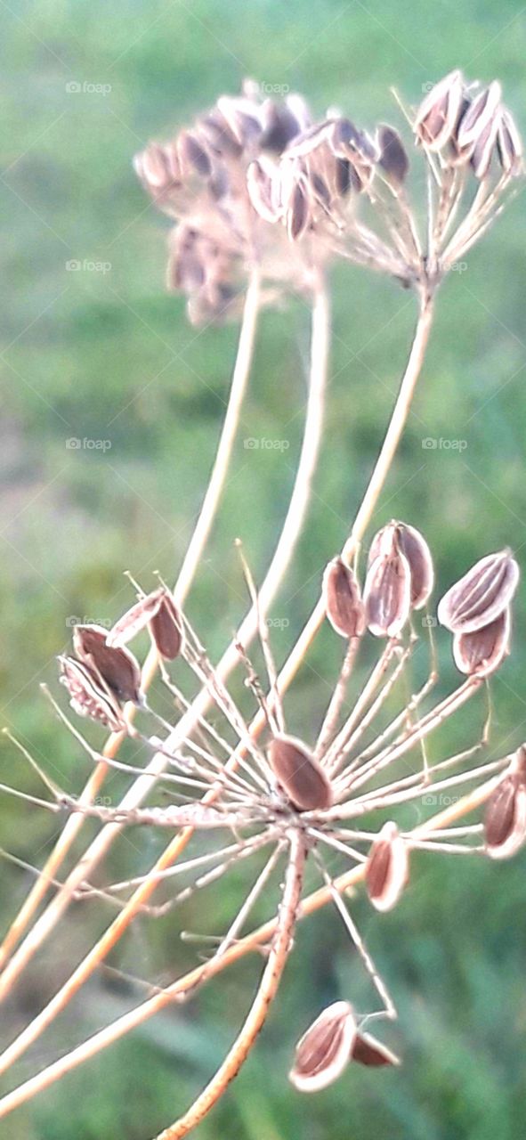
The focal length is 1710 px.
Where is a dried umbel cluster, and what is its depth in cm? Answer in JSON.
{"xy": [333, 766], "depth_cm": 8.9}
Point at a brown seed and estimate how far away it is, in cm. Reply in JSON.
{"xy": [387, 585], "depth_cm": 9.1}
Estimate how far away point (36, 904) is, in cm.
10.1
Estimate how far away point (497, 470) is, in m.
0.105
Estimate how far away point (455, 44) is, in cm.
10.5
